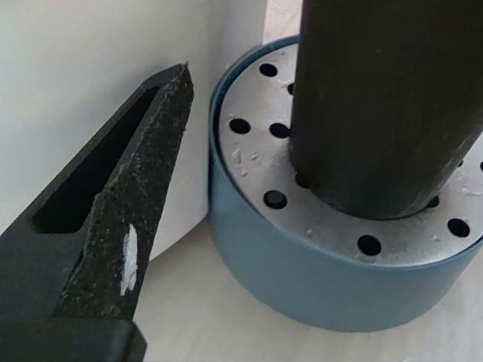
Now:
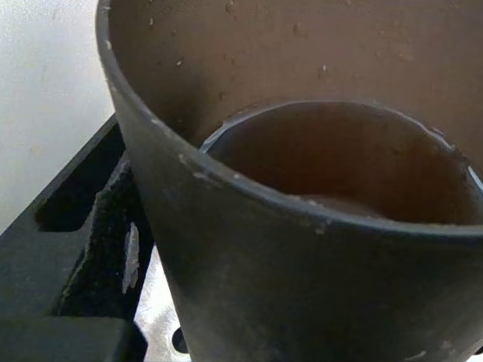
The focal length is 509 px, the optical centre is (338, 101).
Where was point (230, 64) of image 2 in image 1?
out of view
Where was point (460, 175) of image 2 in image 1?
out of view
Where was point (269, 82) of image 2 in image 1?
out of view
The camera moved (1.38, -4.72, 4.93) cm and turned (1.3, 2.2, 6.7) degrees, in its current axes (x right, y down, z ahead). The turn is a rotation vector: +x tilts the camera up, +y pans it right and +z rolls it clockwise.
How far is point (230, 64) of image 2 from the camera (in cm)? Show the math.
Same point in image 1: out of view, so can't triangulate
Depth by eye ≈ 11.3 cm
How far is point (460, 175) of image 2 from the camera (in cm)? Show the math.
Same point in image 1: out of view, so can't triangulate
Depth by eye ≈ 12.6 cm
